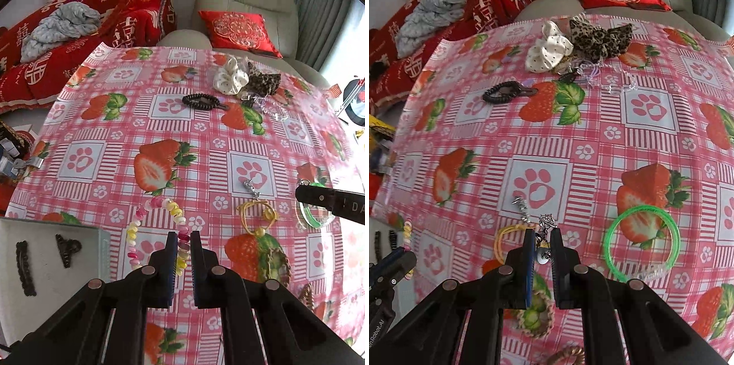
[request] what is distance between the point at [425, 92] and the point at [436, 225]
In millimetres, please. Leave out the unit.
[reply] 350
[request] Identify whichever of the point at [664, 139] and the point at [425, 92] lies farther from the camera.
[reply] point at [425, 92]
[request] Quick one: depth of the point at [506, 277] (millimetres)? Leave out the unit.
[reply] 70
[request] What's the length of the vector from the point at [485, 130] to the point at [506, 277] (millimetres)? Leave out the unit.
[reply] 210
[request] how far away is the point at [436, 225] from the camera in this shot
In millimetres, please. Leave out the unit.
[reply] 211
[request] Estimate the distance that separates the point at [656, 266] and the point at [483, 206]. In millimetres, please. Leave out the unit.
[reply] 201
